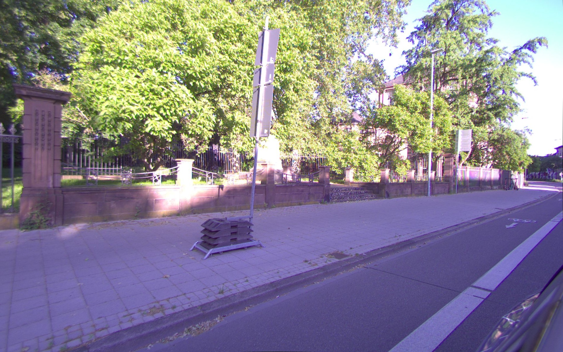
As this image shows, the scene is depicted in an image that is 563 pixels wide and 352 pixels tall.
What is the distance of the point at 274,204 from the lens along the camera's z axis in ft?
32.8

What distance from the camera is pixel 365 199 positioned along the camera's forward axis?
1332cm

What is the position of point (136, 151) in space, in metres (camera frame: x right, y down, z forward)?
(-5.54, -0.81, 11.44)

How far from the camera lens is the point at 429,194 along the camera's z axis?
57.7ft

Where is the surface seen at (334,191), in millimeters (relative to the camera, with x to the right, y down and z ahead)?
(2621, 831, 13384)

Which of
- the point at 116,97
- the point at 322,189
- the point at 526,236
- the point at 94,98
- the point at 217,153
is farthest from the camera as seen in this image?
the point at 217,153

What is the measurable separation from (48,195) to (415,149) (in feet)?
67.8

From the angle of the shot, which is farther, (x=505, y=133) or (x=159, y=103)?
(x=505, y=133)

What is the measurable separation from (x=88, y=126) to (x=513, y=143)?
37.5 m

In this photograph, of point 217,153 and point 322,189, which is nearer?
point 322,189

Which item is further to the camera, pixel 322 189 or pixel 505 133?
pixel 505 133

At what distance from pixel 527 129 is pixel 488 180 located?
384 inches

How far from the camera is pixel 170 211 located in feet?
25.3

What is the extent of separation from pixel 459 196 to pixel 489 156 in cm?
2584

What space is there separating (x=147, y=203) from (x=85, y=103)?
8.59 ft

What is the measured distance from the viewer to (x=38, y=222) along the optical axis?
19.1 ft

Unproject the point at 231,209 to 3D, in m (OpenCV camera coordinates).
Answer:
(-1.42, 1.07, 8.92)

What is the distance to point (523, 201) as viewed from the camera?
15.9m

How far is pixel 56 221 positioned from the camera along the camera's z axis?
6055 mm

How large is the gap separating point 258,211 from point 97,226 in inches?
165

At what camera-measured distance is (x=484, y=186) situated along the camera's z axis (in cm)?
2578

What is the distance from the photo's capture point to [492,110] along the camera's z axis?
24885mm

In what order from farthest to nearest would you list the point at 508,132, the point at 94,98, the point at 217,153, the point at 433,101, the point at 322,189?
the point at 508,132 → the point at 217,153 → the point at 433,101 → the point at 322,189 → the point at 94,98
